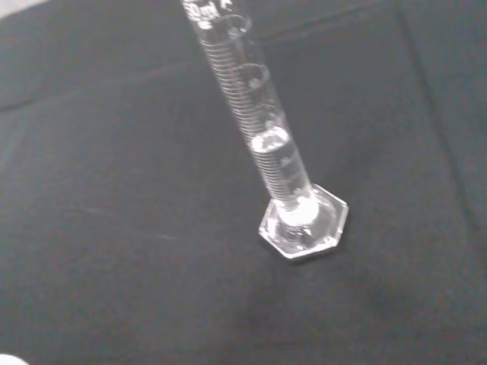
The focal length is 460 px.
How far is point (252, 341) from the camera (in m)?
0.28
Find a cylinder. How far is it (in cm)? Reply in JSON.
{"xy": [221, 22], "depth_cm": 20.5}
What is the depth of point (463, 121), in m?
0.34
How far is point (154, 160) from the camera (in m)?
0.43
